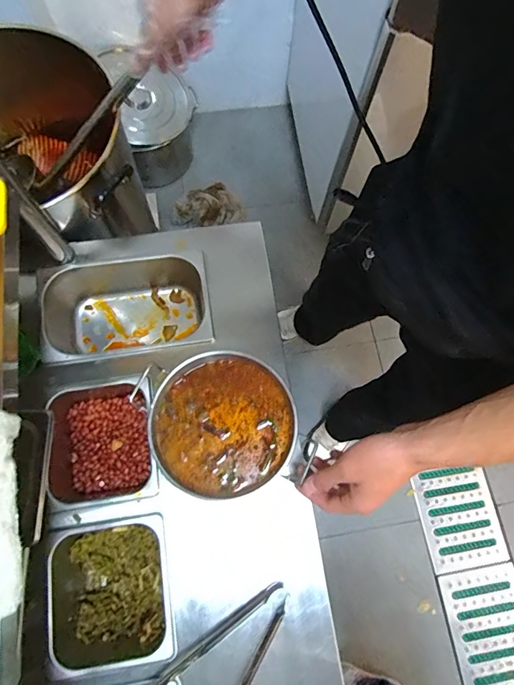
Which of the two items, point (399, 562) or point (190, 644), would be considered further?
point (399, 562)

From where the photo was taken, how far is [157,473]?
0.57 metres

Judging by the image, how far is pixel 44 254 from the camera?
75.5 centimetres

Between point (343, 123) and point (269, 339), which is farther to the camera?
point (343, 123)

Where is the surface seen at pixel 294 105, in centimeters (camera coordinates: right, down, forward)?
(13.4, -84.3, 146.4)

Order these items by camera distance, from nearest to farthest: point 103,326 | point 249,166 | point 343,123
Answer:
point 103,326 < point 343,123 < point 249,166

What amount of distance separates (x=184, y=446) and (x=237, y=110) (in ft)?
4.84

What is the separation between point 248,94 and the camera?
1564 millimetres

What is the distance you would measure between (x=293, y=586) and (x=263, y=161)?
1.46 m

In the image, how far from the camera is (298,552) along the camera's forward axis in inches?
21.78

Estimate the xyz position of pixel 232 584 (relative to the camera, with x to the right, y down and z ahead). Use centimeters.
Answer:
(-3.2, 32.0, 54.3)

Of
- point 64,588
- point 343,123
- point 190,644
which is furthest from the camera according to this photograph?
point 343,123

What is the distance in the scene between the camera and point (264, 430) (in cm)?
54.3

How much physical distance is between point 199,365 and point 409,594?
1.13 m

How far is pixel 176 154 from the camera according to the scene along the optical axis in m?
1.53

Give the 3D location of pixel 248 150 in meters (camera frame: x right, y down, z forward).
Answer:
(-0.032, -0.743, 1.594)

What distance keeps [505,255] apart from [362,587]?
116.8 cm

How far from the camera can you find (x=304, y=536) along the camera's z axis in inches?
21.92

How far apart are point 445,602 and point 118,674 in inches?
43.58

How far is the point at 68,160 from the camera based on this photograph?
0.70 m

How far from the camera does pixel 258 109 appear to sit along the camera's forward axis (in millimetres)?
1607

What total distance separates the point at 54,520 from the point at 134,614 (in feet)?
0.59

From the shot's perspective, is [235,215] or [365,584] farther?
[235,215]
